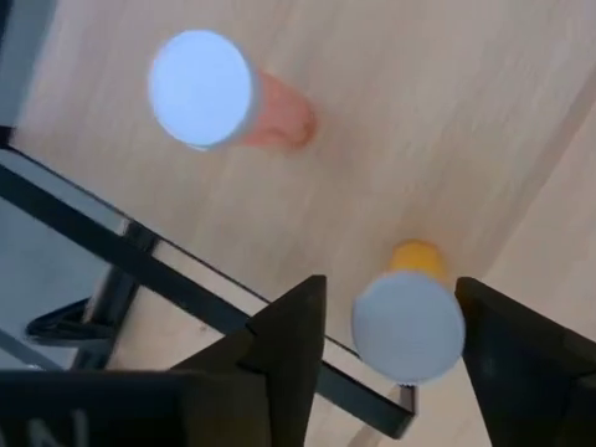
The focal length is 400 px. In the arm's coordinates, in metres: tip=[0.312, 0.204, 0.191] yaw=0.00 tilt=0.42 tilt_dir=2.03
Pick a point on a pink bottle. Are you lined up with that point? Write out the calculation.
Pink bottle: pixel (224, 96)
Going straight down, the gripper lands at: (393, 297)
Offset right in the image ~ -0.035 m
Offset up in the image ~ 0.048 m
Image right, in the arm's axes = (cos(yaw), sin(yaw)) = (cos(0.00), sin(0.00)) = (1.000, 0.000)
Image up, in the arm's axes = (-sin(yaw), cos(yaw)) = (0.000, 1.000)
Move = offset right * image right + offset up * image up = -0.035 * (1.000, 0.000) + 0.048 * (0.000, 1.000) = (-0.035, 0.048) m
New position = tip + move = (0.312, 0.204) + (-0.035, 0.048) = (0.277, 0.252) m
Length of the move = sqrt((-0.035)**2 + 0.048**2) = 0.059 m
Lined up (within 0.02 m)? 0.059 >= 0.02, so no
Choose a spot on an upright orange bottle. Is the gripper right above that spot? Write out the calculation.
Upright orange bottle: pixel (409, 319)
Going straight down, the gripper lands at: (393, 297)
Offset right in the image ~ 0.007 m
Offset up in the image ~ -0.001 m
Image right, in the arm's axes = (cos(yaw), sin(yaw)) = (cos(0.00), sin(0.00)) = (1.000, 0.000)
Image up, in the arm's axes = (-sin(yaw), cos(yaw)) = (0.000, 1.000)
Move = offset right * image right + offset up * image up = 0.007 * (1.000, 0.000) + (-0.001) * (0.000, 1.000) = (0.007, -0.001) m
New position = tip + move = (0.312, 0.204) + (0.007, -0.001) = (0.319, 0.203) m
Length of the move = sqrt(0.007**2 + (-0.001)**2) = 0.007 m
Lined up (within 0.02 m)? 0.007 < 0.02, so yes
